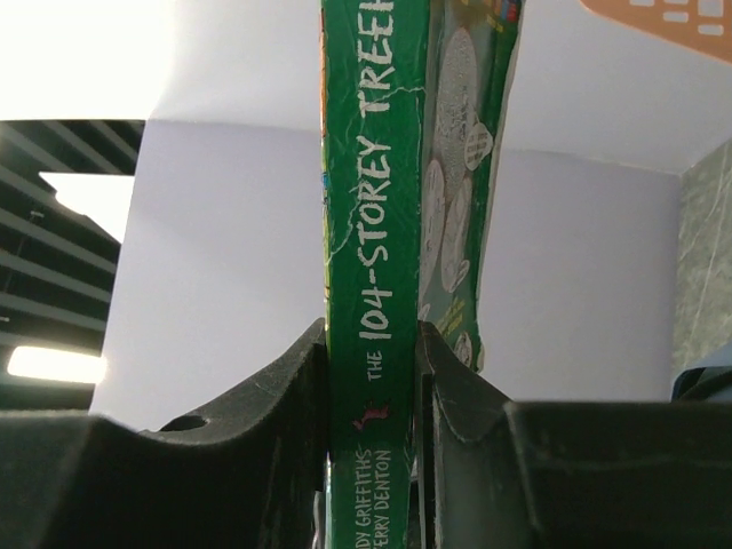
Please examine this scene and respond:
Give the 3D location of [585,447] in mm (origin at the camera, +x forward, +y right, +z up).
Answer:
(31, 14, -11)

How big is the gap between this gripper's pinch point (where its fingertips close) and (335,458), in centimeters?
3.9

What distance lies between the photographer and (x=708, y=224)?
2.021ft

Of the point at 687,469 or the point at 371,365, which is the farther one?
the point at 371,365

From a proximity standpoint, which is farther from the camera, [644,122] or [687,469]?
[644,122]

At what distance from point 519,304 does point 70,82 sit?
0.773m

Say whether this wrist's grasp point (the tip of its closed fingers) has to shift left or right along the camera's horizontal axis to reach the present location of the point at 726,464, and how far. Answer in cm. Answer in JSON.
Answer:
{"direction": "right", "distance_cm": 1.9}

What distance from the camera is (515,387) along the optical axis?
714 millimetres

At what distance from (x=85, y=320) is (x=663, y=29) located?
273.6 cm

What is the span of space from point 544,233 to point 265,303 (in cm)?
44.7

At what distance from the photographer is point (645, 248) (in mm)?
724

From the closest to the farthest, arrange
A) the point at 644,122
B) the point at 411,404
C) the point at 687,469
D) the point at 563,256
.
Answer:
the point at 687,469, the point at 411,404, the point at 644,122, the point at 563,256

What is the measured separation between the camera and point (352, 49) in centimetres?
9.9

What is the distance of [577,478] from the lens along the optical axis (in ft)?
0.098

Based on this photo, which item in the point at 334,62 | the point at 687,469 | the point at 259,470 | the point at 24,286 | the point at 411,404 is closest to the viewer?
the point at 687,469

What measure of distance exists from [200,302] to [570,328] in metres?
0.572

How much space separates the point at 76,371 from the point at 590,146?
2.431m

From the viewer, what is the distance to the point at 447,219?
15.5 cm

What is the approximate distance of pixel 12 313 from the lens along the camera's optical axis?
2.122 metres

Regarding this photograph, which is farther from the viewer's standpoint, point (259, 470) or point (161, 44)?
point (161, 44)

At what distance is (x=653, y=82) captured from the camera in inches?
20.97

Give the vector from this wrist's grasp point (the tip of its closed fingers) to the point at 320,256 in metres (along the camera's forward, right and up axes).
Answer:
(0.640, -0.074, 0.046)

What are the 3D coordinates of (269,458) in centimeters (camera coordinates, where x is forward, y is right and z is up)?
(6.8, -1.3, -2.5)

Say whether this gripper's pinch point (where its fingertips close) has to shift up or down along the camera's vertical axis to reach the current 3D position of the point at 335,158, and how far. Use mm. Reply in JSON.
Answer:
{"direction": "up", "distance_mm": 43}

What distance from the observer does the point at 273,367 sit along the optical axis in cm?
10.6

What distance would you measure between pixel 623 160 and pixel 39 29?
83.4 centimetres

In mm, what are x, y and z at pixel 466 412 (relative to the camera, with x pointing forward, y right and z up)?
(78, 16, -22)
